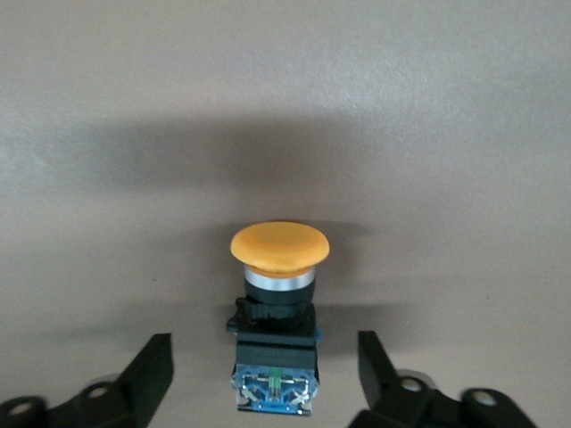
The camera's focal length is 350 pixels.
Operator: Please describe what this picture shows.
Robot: A push button with a yellow-orange cap, a dark collar and a translucent blue base lies on a plain grey surface, with black gripper fingers visible at the bottom of the picture.
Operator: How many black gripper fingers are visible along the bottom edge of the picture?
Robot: Two
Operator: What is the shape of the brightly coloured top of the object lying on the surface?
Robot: Rounded, like a mushroom cap
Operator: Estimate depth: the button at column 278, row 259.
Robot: 13.1 cm.
